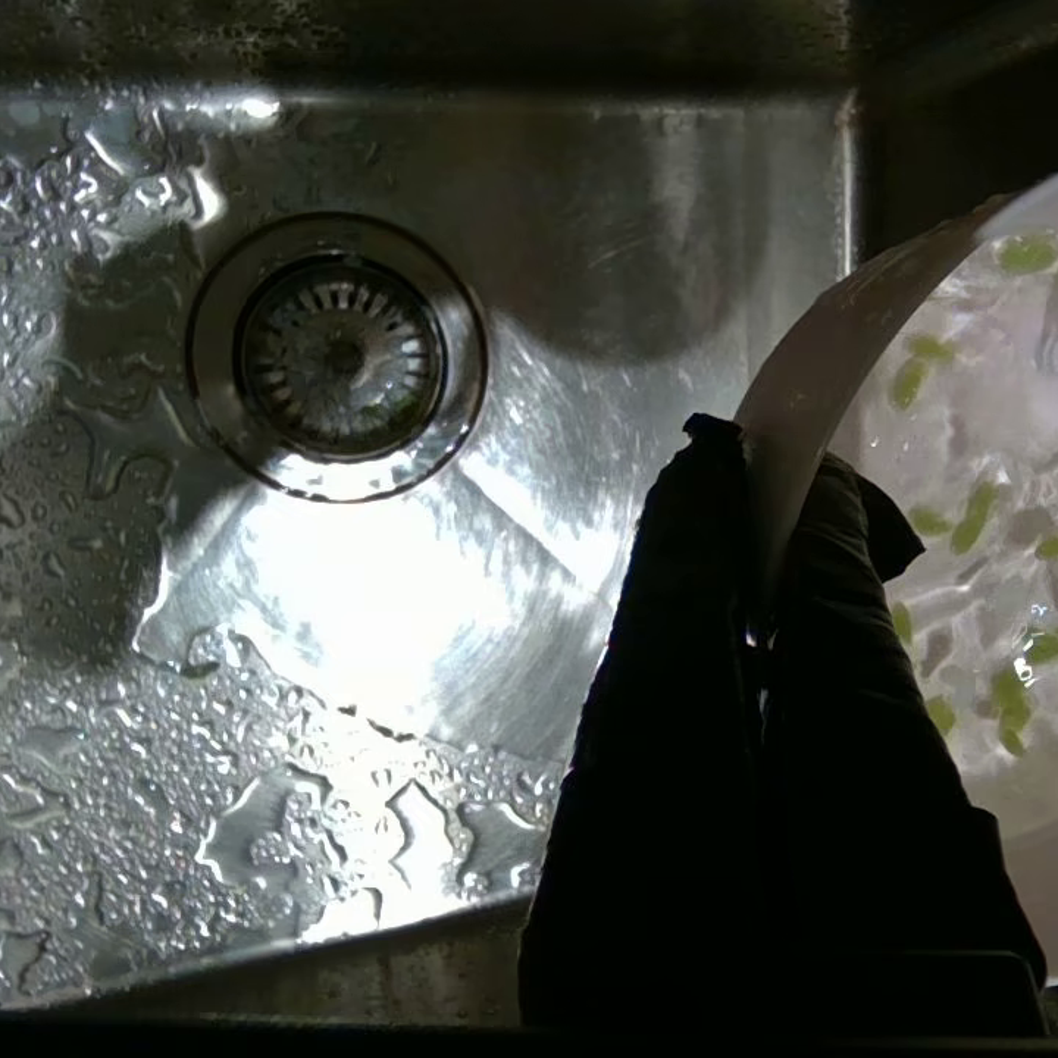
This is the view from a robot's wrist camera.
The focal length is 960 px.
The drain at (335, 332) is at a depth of 387 millimeters.
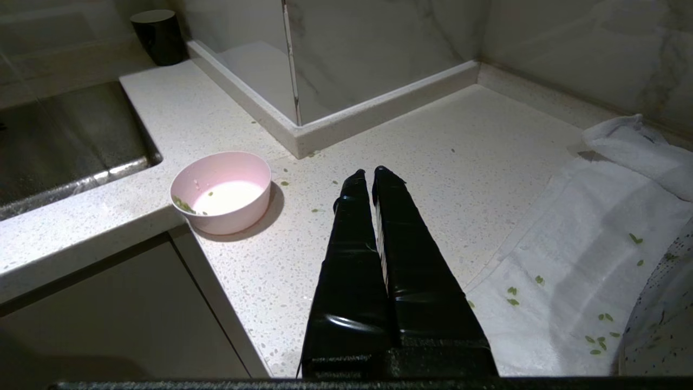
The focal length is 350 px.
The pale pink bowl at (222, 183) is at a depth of 481 millimeters.
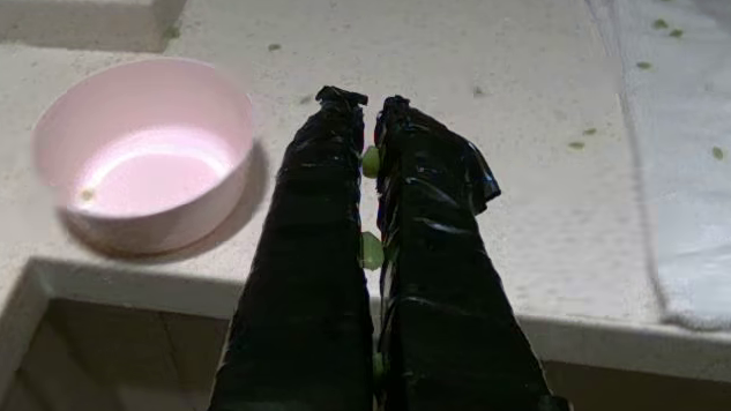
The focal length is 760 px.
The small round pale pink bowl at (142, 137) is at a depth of 457 millimeters.
